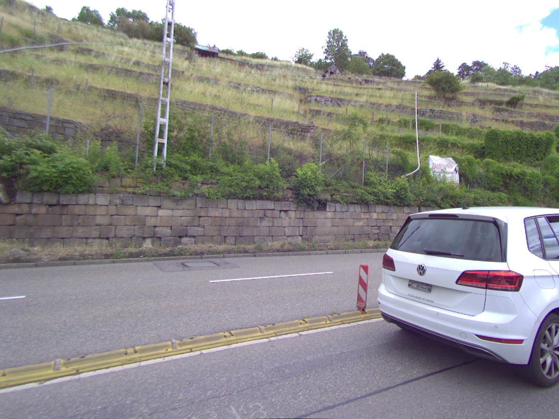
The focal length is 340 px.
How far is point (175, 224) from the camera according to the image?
10.5 meters

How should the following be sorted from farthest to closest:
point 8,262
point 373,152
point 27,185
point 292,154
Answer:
point 373,152, point 292,154, point 27,185, point 8,262

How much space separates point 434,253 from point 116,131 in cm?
1214

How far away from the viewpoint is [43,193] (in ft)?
29.7

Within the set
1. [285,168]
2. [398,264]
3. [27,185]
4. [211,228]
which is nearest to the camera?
[398,264]

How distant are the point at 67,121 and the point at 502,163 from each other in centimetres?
2005

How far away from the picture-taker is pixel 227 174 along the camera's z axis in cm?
1167

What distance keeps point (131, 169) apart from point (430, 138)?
1851 cm

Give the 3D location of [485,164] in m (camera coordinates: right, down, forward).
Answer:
(11.23, -2.34, 18.32)

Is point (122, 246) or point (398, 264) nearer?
point (398, 264)

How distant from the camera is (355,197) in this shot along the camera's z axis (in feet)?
45.1

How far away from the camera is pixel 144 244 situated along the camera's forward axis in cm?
1006

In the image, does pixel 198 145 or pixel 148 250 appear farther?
pixel 198 145

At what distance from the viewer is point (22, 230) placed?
8854 mm

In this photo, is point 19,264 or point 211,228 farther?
point 211,228

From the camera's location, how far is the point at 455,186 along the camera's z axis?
52.0 feet

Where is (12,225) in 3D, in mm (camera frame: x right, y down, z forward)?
(-6555, 365, 8747)

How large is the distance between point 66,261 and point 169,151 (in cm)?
466

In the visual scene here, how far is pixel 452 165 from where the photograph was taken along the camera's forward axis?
1765cm

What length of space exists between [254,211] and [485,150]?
17902mm

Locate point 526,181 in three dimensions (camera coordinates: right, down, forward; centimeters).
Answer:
(1369, -151, 1849)

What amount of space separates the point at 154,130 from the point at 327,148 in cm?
706

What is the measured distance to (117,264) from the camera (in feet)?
28.0
